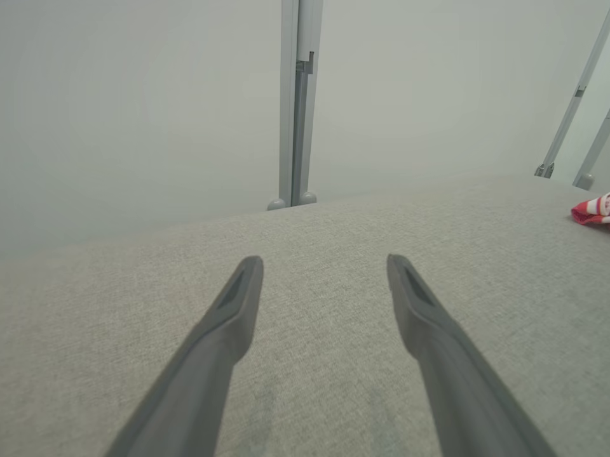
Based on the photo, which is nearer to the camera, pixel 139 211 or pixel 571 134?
pixel 139 211

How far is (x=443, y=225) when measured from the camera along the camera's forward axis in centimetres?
30.3

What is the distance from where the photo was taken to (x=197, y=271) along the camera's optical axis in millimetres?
221

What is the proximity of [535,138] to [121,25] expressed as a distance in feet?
3.769

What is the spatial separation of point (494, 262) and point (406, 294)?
0.667 feet

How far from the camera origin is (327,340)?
0.548 feet

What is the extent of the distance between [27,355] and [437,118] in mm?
825

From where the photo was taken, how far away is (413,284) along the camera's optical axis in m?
0.090

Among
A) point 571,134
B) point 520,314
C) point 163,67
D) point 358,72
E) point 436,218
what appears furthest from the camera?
point 571,134

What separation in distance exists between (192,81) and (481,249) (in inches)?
18.12

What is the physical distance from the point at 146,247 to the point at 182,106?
1.056 feet

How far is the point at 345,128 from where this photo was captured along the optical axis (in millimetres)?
653

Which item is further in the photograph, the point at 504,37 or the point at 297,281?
the point at 504,37

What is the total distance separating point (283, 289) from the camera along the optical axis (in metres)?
0.204

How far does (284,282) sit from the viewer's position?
21.0 cm

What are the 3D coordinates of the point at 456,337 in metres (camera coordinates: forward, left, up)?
(0.070, -0.036, -0.026)

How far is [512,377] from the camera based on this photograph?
0.487 feet

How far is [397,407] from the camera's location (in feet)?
0.441

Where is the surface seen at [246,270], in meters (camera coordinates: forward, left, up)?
(0.095, 0.018, -0.013)

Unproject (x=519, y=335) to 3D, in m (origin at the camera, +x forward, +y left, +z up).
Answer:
(0.174, -0.129, -0.065)

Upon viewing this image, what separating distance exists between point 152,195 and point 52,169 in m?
0.132

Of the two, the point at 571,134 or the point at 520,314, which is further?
the point at 571,134

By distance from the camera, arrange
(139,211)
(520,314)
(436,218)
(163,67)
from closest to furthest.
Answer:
(520,314)
(436,218)
(163,67)
(139,211)
